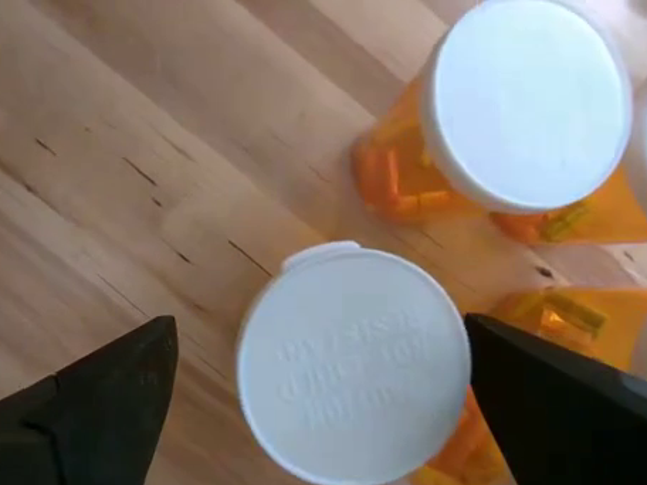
To pick up the white cap at <354, 353>, how wide is it across? Round it. Answer in a sentence.
Answer:
The true width of the white cap at <354, 353> is 2 inches.
Please tell me the depth of the white cap at <354, 353> as seen from the camera. Round it. Answer in a sentence.
Answer:
Seen from the camera, the white cap at <354, 353> lies at a depth of 3 inches.
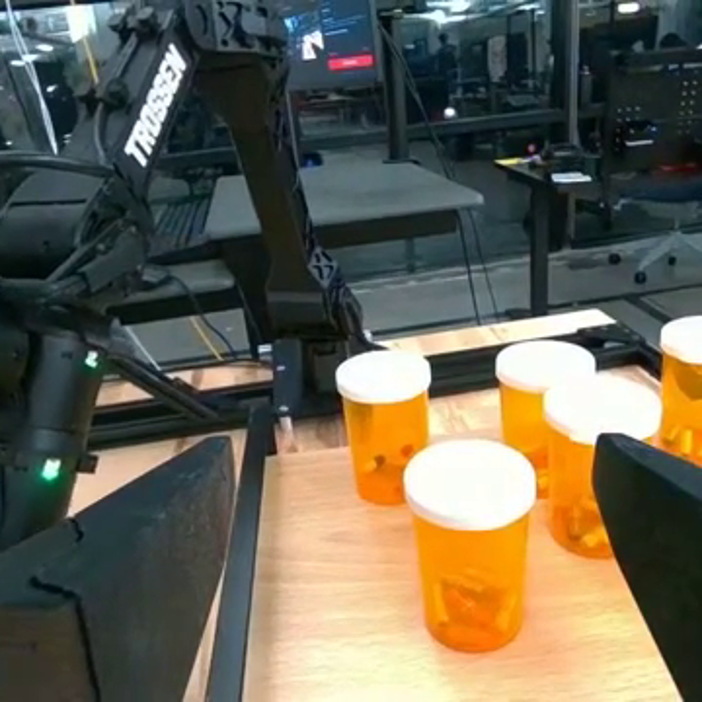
Please tell me the depth of the white cap at <470, 478> as seen from the camera. Round it. Answer in a sentence.
Answer:
Seen from the camera, the white cap at <470, 478> lies at a depth of 9 inches.
